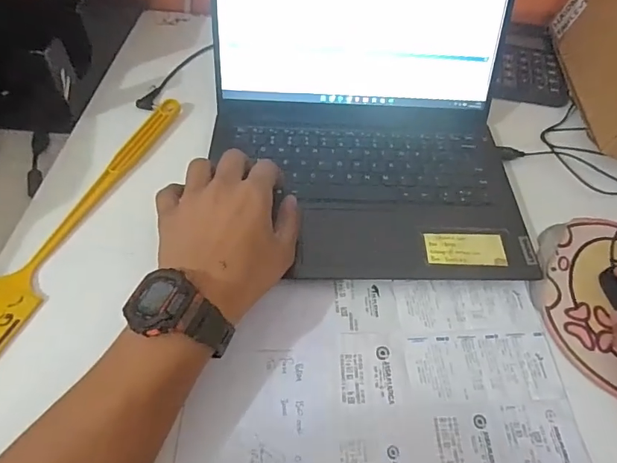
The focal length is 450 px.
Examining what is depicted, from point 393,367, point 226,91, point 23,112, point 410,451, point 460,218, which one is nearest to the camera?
point 410,451

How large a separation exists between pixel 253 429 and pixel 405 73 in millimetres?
390

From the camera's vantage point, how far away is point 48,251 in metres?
0.422

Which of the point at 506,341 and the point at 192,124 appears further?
the point at 192,124

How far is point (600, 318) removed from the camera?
394 mm

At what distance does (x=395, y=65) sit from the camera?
49.5 centimetres

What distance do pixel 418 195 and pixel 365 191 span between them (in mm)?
55

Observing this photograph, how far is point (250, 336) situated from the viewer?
15.06 inches

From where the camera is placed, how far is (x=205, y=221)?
348mm

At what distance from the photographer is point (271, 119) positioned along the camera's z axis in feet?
1.670

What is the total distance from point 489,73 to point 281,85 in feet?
0.788

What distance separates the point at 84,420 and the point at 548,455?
315mm

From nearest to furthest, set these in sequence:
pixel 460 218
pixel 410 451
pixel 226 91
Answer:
pixel 410 451
pixel 460 218
pixel 226 91

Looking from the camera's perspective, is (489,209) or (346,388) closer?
(346,388)

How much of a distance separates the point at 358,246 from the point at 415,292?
6.7 cm

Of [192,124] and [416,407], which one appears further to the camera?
[192,124]

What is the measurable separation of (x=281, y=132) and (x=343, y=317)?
221 mm

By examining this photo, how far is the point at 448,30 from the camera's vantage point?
1.550 ft

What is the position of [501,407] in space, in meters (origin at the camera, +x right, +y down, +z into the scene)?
(0.151, 0.135, 0.354)

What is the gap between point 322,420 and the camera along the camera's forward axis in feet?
1.144

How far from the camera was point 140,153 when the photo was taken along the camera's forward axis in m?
0.488

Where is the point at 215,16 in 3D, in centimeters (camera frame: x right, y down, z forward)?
(-9.6, -22.7, 46.4)

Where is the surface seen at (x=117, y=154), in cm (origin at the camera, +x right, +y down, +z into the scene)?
(-19.7, -8.2, 48.1)
